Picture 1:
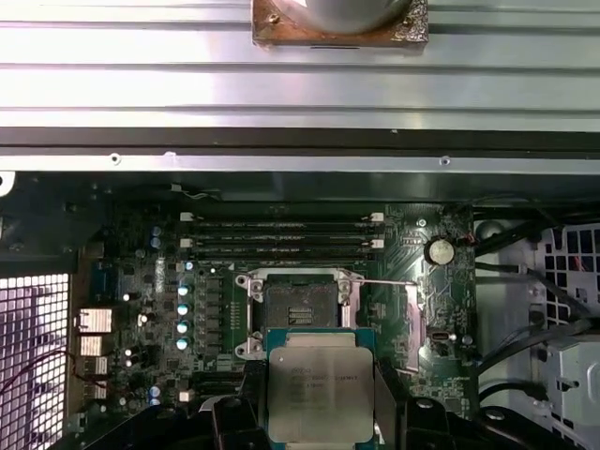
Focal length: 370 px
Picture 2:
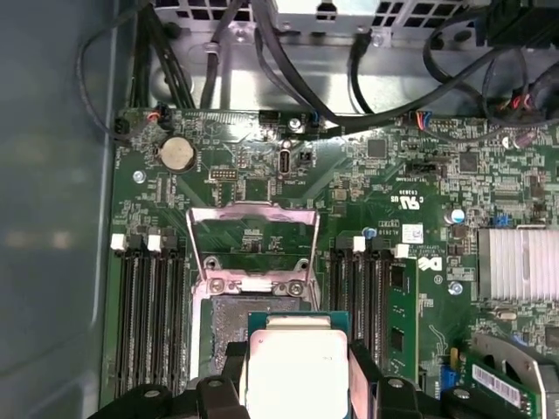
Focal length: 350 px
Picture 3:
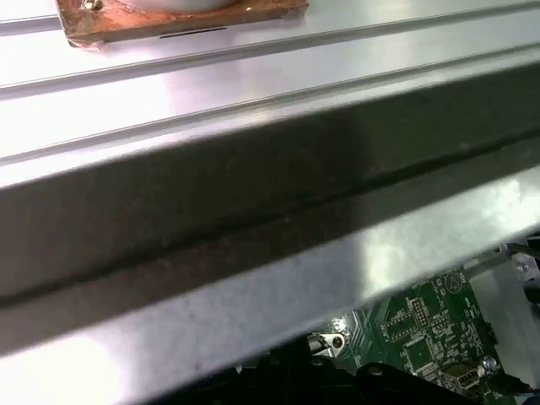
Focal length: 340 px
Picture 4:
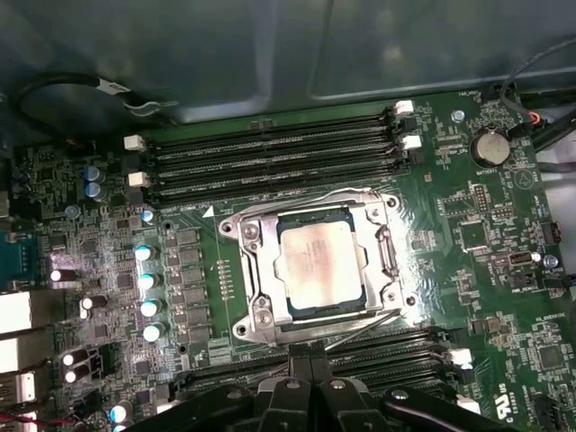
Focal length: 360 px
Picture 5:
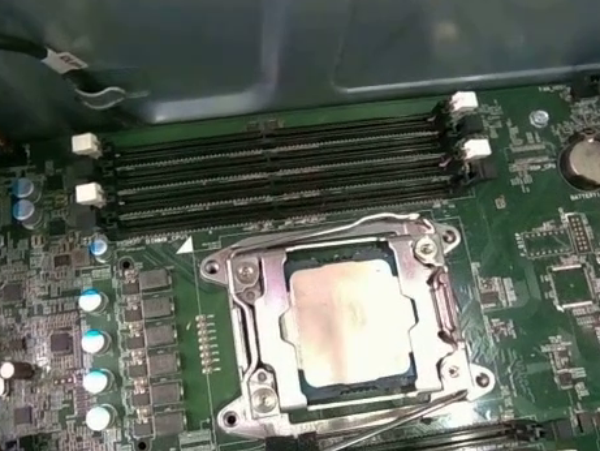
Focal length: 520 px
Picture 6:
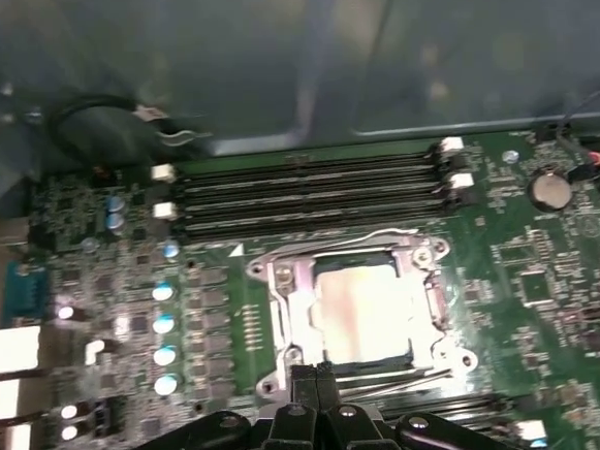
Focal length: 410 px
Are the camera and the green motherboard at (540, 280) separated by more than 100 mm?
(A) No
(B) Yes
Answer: (B)
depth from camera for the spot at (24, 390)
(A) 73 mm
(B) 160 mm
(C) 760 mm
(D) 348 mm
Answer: (B)
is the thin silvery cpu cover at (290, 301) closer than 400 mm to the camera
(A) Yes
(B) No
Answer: (A)
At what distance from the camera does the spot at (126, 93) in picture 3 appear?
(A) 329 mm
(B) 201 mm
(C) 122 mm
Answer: (B)
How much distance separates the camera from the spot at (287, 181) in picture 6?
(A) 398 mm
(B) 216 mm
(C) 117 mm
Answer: (B)
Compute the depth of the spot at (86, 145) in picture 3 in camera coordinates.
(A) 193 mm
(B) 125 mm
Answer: (A)
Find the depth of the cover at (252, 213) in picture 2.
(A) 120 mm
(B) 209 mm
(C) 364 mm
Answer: (B)
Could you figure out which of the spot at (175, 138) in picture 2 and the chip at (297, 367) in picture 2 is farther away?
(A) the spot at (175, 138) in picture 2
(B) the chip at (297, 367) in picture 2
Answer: (A)
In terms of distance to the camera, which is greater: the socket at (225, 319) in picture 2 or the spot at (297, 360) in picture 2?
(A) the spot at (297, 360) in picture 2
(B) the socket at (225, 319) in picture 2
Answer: (B)
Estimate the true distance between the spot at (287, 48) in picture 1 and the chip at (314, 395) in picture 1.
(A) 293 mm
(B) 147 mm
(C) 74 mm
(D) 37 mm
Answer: (A)
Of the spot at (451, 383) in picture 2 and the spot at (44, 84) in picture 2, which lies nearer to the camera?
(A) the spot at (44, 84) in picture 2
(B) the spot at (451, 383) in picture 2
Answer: (A)
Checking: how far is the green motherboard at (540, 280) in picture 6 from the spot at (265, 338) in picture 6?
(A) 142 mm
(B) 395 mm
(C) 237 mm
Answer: (A)
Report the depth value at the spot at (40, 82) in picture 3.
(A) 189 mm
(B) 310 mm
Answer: (A)
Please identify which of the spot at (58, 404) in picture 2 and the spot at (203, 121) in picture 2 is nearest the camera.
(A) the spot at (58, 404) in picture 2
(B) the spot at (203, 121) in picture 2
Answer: (A)
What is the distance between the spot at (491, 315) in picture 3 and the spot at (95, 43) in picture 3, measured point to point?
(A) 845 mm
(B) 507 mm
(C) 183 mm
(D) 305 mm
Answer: (D)
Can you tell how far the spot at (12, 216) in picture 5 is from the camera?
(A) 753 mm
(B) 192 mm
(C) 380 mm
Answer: (B)
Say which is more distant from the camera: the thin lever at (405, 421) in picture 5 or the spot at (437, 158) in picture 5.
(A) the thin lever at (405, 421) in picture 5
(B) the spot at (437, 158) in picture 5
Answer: (B)
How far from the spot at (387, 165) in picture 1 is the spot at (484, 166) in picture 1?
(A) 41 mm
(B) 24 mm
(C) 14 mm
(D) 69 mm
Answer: (A)
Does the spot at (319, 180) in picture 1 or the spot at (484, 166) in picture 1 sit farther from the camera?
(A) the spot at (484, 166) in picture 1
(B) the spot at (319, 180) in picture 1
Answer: (B)
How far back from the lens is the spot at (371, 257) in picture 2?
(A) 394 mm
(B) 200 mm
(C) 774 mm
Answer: (B)
